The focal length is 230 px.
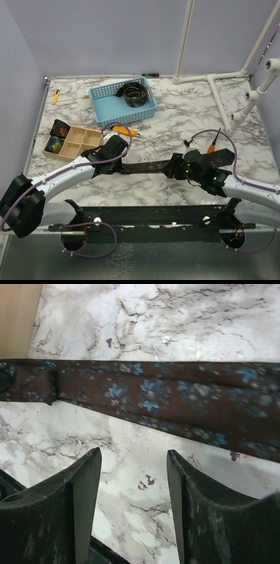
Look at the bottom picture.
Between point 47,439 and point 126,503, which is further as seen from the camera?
point 47,439

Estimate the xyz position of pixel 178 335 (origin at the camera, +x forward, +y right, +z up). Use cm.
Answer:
(18.1, 3.1, 7.0)

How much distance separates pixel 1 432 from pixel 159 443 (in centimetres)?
28.5

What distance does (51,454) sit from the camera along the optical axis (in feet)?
0.94

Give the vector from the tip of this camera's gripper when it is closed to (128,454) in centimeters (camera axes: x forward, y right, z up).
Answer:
(6.9, -0.6, -0.9)

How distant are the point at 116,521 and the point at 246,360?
190mm

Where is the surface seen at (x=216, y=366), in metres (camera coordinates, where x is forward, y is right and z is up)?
(0.161, 0.054, 0.041)

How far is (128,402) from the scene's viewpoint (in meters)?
0.20

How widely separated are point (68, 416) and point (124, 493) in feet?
0.36

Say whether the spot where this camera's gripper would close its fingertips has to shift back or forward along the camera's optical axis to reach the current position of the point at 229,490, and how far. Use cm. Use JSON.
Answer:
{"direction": "back", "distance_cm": 6.7}

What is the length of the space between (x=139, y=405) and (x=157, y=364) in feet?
0.12

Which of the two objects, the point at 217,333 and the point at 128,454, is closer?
the point at 217,333

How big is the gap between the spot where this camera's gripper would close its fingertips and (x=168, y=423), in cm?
5.2

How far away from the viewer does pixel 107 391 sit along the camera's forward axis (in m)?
0.21

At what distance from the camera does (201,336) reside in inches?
6.73

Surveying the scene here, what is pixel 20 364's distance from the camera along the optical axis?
0.25 metres

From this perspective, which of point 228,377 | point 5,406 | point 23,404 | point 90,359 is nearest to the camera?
point 228,377

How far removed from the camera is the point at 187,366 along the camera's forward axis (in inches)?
6.82

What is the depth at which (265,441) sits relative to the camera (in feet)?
0.48

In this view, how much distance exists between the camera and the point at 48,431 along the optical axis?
0.29 metres

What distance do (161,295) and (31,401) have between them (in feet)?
0.59

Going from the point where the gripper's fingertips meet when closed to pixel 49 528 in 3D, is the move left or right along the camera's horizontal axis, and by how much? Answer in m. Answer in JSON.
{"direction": "left", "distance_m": 0.023}

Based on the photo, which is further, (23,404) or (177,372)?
(23,404)

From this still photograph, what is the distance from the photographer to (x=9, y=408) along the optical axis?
0.34 m

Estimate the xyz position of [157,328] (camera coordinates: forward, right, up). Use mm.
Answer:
(191, 15, 80)

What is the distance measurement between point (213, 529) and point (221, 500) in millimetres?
18

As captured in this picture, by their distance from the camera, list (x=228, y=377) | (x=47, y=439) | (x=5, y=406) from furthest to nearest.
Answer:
(x=5, y=406) → (x=47, y=439) → (x=228, y=377)
